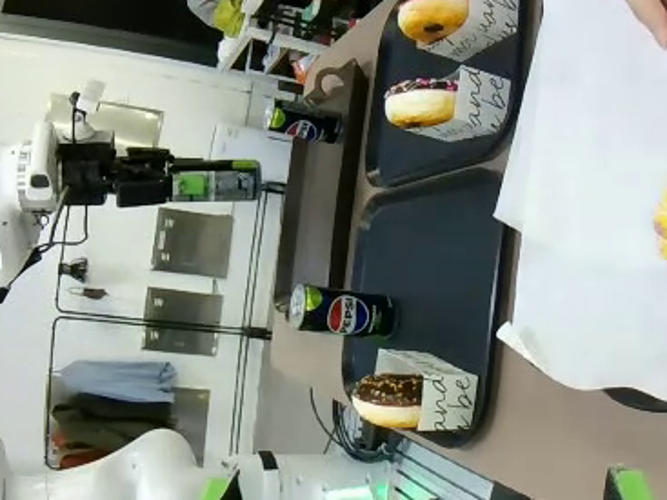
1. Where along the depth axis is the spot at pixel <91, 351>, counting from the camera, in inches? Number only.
158.7
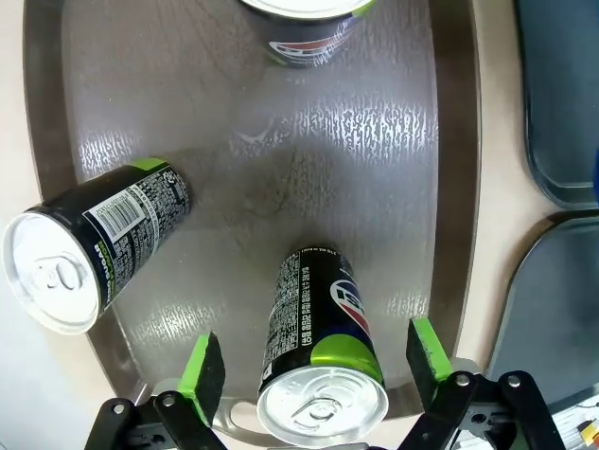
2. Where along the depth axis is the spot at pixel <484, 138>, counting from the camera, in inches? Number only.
8.0
